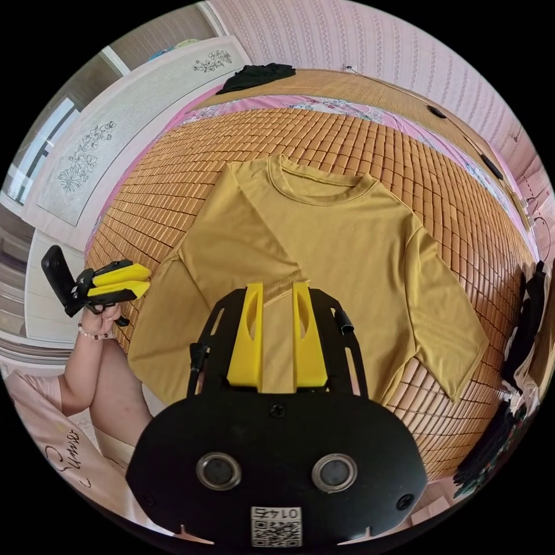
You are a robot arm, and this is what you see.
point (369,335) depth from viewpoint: 8.1 inches
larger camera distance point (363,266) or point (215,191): point (215,191)
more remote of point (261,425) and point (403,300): point (403,300)
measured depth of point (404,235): 8.8 inches
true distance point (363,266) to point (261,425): 9.6 inches
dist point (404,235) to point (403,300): 4.5 inches
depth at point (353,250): 9.3 inches
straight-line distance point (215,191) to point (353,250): 12.0 inches
